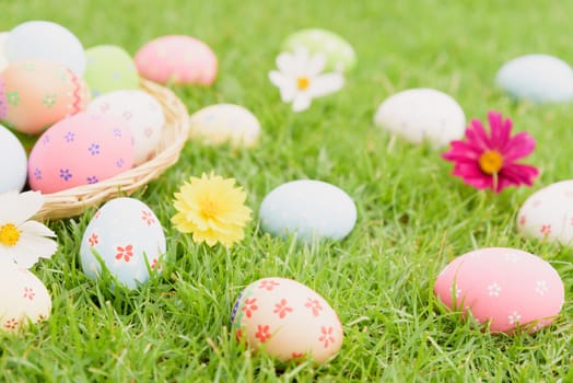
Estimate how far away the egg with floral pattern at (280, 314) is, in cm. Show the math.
Edges: (232, 321), (340, 321)
Physical size ≈ 5.1 cm
Size in pixels = 340 - 232 = 108 px
Focal length ≈ 1480 px
Distance from the camera = focal length · physical size / size in pixels = 1480 · 5.1 / 108 = 69.9 cm
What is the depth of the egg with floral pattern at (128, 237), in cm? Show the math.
Edges: (130, 197), (131, 289)
Physical size ≈ 4.6 cm
Size in pixels = √((131 - 130)² + (289 - 197)²) = 92 px
Distance from the camera = focal length · physical size / size in pixels = 1480 · 4.6 / 92 = 74.0 cm
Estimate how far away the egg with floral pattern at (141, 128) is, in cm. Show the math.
Edges: (99, 95), (152, 155)
Physical size ≈ 4.5 cm
Size in pixels = √((152 - 99)² + (155 - 95)²) = 80 px
Distance from the camera = focal length · physical size / size in pixels = 1480 · 4.5 / 80 = 83.2 cm
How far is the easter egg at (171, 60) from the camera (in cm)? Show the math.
Edges: (134, 59), (217, 60)
Physical size ≈ 5.5 cm
Size in pixels = √((217 - 134)² + (60 - 59)²) = 83 px
Distance from the camera = focal length · physical size / size in pixels = 1480 · 5.5 / 83 = 98.1 cm
